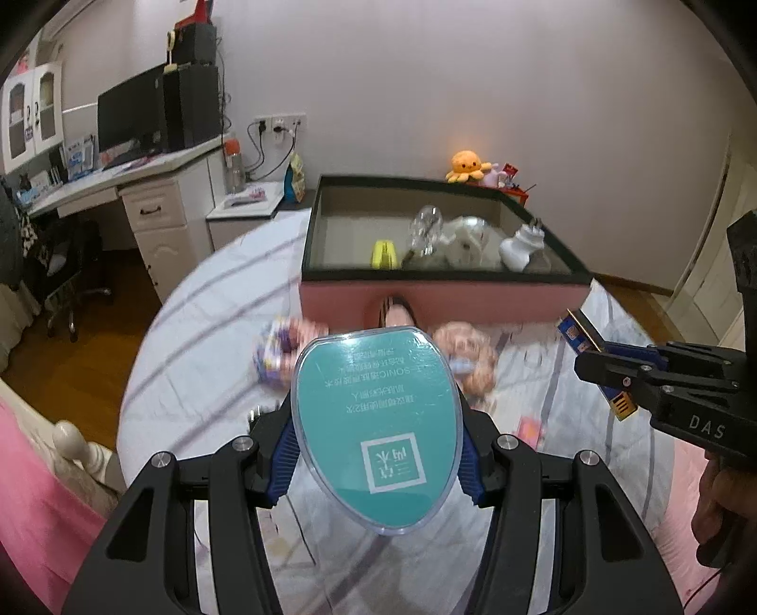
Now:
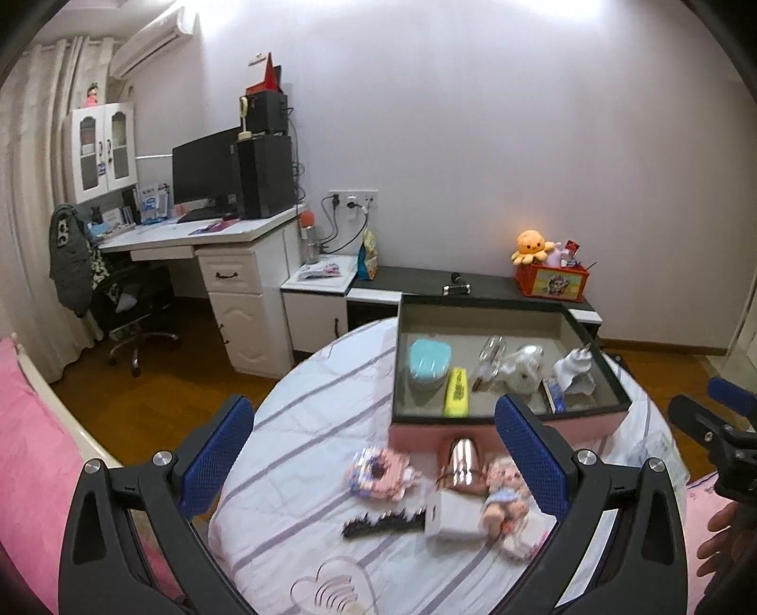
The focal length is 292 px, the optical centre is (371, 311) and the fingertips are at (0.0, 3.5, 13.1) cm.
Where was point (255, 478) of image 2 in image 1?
[151, 378]
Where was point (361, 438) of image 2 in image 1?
[272, 317]
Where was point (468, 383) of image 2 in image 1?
[397, 256]
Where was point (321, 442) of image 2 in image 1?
[226, 326]
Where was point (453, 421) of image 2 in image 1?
[381, 275]
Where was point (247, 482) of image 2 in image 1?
[142, 386]
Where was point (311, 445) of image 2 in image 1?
[214, 331]
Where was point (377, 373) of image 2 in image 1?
[293, 253]
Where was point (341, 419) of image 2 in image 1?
[250, 299]
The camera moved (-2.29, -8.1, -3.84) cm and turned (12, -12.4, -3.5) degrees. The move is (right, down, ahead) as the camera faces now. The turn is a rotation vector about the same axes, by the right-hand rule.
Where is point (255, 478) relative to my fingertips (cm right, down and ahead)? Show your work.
Match in image 1: (151, 378)
Lens distortion: too large to triangulate
Depth by eye ≈ 23.6 cm
Right of the camera ≈ -11.4 cm
Down from the camera ≈ 16.4 cm
From the fingertips = (right, down, depth) - fingertips = (-11.4, 16.4, 23.6) - (0.0, 3.5, 13.1) = (-11.4, 12.9, 10.5) cm
Between the fingers? no
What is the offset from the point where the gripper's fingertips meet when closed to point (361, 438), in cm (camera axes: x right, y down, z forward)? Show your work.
Match in image 1: (272, 317)
Lens distortion: too large to triangulate
Depth by eye ≈ 28.8 cm
Right of the camera ≈ -1.0 cm
Down from the camera ≈ 13.5 cm
From the fingertips = (right, down, depth) - fingertips = (-1.0, 13.5, 28.8) - (0.0, 3.5, 13.1) = (-1.0, 10.0, 15.7) cm
Between the fingers? no
